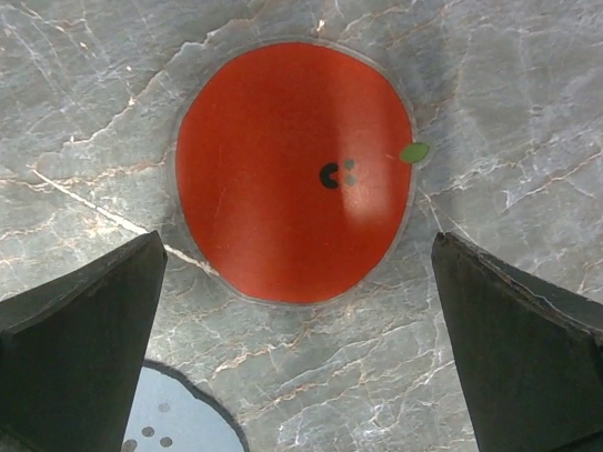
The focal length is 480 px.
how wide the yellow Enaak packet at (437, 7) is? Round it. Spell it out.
not in this picture
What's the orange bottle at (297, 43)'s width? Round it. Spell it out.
orange bottle not visible
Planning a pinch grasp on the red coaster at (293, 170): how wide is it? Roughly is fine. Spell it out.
eighty-one millimetres
